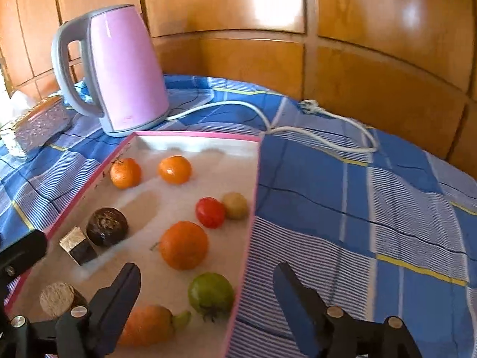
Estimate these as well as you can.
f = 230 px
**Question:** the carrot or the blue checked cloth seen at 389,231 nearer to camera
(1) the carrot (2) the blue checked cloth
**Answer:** 1

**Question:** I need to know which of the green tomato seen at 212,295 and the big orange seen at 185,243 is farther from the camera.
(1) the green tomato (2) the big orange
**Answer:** 2

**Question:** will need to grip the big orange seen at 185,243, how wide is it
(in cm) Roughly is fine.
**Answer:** 4cm

